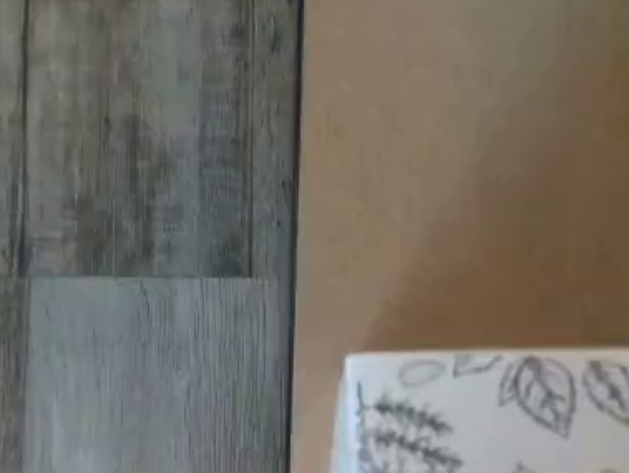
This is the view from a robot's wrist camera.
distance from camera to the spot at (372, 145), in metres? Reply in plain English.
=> In this image, the depth of the spot at (372, 145) is roughly 0.31 m.
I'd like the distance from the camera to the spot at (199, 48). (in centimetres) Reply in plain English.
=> From where the picture was taken, the spot at (199, 48) is about 39 cm away.
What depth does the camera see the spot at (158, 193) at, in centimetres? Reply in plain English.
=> Measured from the camera, the spot at (158, 193) is 38 cm away.
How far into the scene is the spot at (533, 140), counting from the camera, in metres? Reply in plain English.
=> The spot at (533, 140) has a depth from the camera of 0.31 m.
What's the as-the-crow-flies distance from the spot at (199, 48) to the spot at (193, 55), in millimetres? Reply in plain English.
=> Straight-line distance, the spot at (199, 48) to the spot at (193, 55): 4 mm.
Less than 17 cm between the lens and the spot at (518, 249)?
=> Nope.
